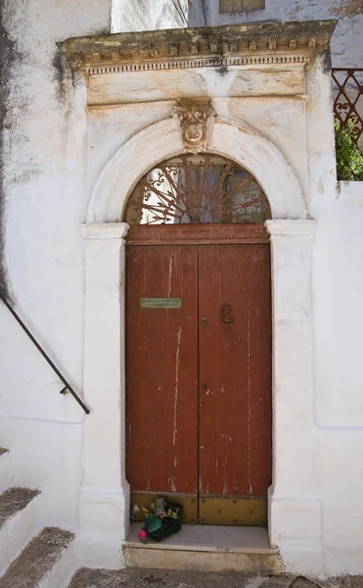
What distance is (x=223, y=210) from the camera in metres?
4.27

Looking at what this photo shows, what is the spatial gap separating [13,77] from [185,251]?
2.27 meters

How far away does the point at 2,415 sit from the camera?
13.8 feet

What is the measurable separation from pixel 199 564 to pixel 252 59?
4252mm

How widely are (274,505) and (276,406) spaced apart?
792 mm

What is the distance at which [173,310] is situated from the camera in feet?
13.9

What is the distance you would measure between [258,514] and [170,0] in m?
6.16

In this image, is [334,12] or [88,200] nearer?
[88,200]

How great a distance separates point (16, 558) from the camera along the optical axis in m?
3.62

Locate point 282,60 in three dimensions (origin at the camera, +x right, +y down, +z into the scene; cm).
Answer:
(85, -198, 397)

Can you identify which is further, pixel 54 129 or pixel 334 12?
pixel 334 12

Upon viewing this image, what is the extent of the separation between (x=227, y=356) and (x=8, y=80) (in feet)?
10.6

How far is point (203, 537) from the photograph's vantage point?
13.0 feet

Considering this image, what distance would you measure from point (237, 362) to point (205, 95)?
2342 mm

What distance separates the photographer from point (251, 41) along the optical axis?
3879mm

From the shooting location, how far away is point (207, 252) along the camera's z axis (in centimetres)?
421

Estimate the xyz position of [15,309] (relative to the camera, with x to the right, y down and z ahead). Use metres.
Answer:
(-1.50, 0.14, 4.23)

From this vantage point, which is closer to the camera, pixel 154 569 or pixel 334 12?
pixel 154 569

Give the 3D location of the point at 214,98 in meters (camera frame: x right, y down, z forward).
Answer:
(0.29, -1.69, 4.05)

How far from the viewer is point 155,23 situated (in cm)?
546

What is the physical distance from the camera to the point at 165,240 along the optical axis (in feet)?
13.9
